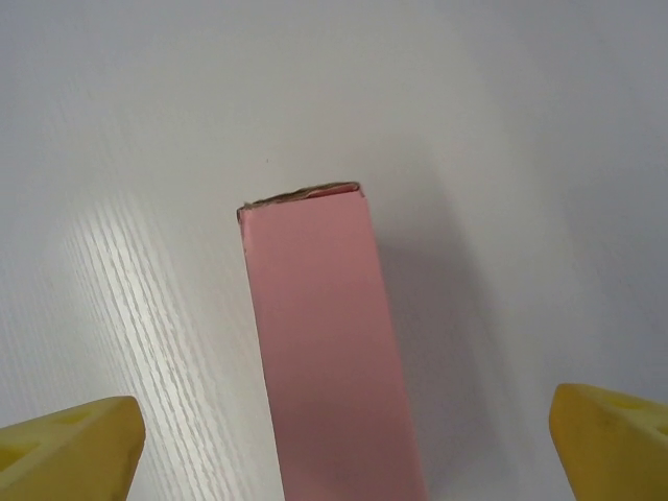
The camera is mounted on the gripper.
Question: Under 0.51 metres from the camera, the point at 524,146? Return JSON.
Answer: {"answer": true}

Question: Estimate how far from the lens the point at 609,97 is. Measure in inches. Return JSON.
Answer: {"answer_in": 9.3}

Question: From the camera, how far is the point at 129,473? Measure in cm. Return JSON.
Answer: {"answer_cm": 9.1}

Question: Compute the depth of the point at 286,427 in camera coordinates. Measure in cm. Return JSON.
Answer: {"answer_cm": 11.2}

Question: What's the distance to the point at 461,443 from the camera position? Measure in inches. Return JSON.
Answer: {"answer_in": 8.3}

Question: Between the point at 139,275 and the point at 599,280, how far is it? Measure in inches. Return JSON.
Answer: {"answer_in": 10.0}

